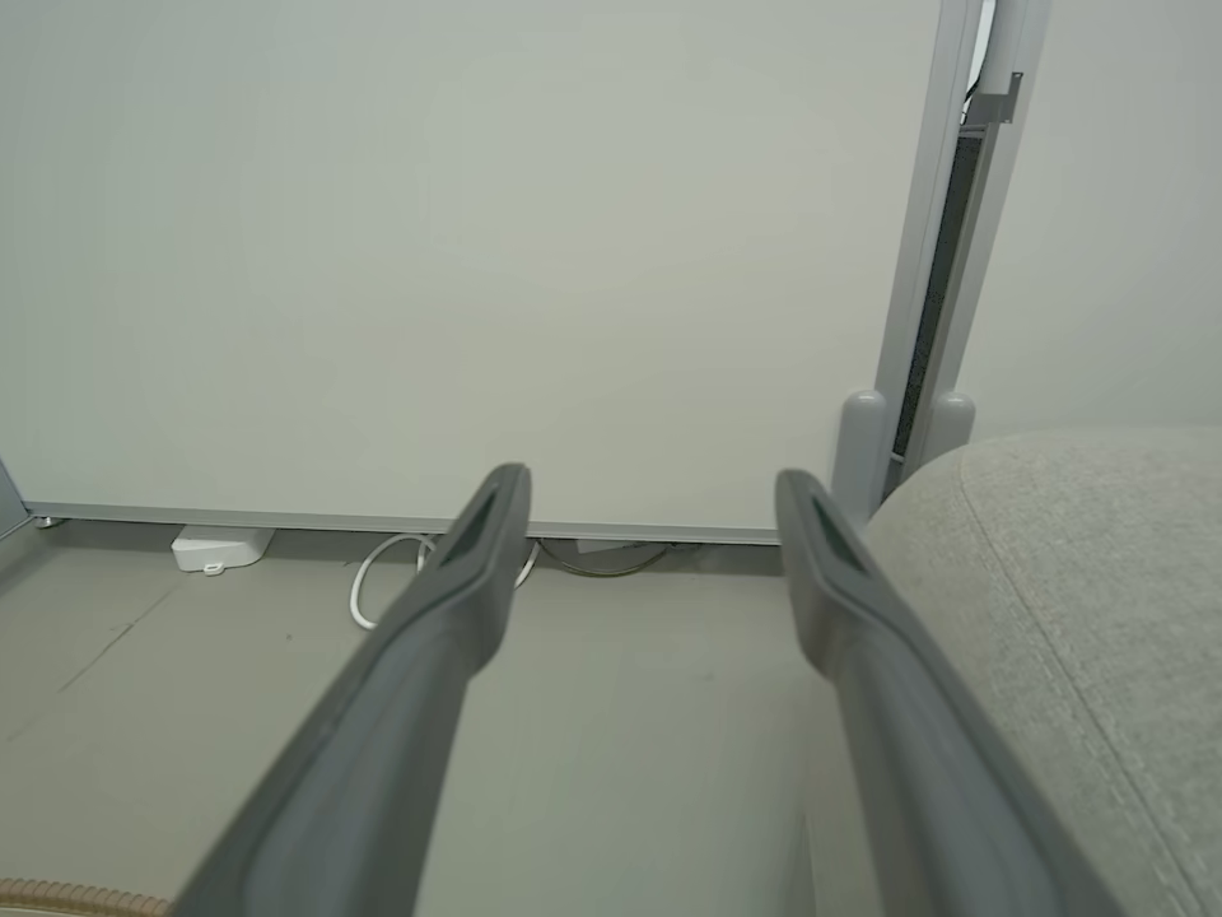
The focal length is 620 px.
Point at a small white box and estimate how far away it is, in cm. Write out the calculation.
Location: (219, 549)
Opposite edges: (172, 548), (263, 552)
Apparent span = √((263 − 172)² + (552 − 548)²) = 91 px
True span ≈ 9.9 cm
Depth = focal length × true span ÷ apparent span = 620 × 9.9 ÷ 91 = 67.5 cm
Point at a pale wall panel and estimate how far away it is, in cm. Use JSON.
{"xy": [421, 256], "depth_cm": 53.6}
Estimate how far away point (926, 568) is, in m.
0.253
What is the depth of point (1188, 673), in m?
0.160
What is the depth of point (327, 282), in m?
0.551
